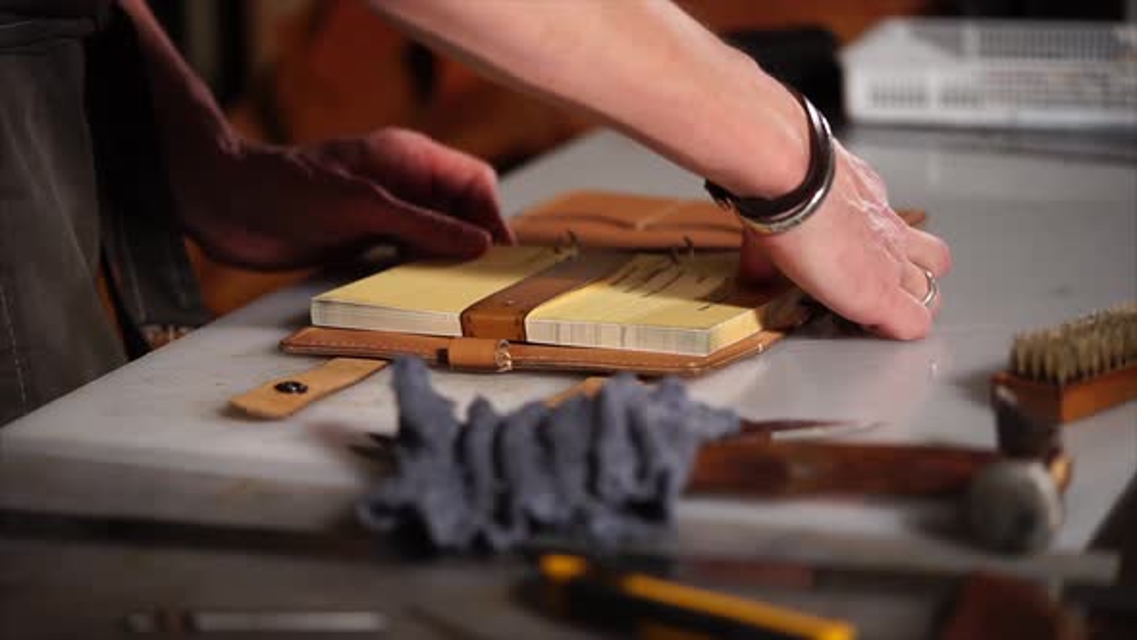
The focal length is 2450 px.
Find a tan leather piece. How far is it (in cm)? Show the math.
Location: (536, 351)
Opposite edges: (282, 347), (802, 320)
Size in pixels = sqrt((802 - 282)^2 + (347 - 320)^2) = 521 px
Actual size ≈ 23.6 cm
Depth = focal length * actual size / size in pixels = 2450 * 23.6 / 521 = 111.0 cm
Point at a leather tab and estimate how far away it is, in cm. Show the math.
Location: (534, 295)
Opposite edges: (463, 332), (625, 255)
Size in pixels = sqrt((625 - 463)^2 + (332 - 255)^2) = 179 px
Actual size ≈ 8.4 cm
Depth = focal length * actual size / size in pixels = 2450 * 8.4 / 179 = 115.0 cm
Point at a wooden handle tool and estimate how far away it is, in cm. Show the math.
Location: (831, 469)
Opposite edges: (692, 473), (997, 457)
Size in pixels = sqrt((997 - 692)^2 + (473 - 457)^2) = 305 px
Actual size ≈ 11.9 cm
Depth = focal length * actual size / size in pixels = 2450 * 11.9 / 305 = 95.6 cm
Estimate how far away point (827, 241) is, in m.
1.099
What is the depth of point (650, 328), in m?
1.092
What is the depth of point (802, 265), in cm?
109.9
